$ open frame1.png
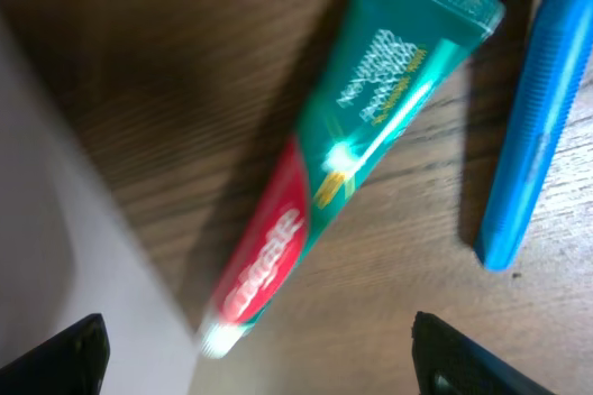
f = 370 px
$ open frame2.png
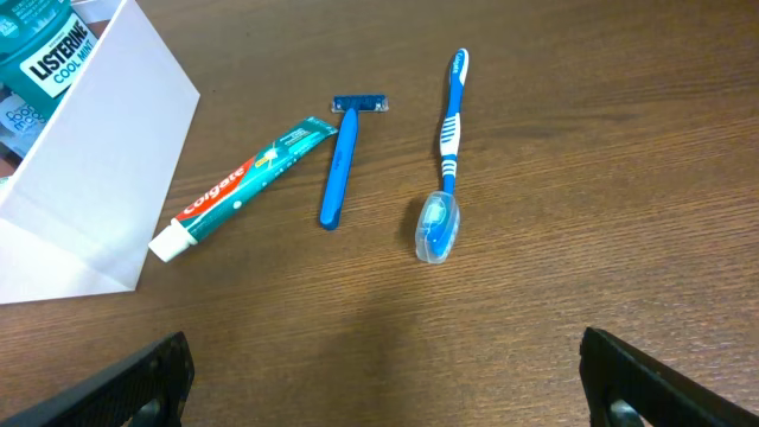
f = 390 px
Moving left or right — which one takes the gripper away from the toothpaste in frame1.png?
left
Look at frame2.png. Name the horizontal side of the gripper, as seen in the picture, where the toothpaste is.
left
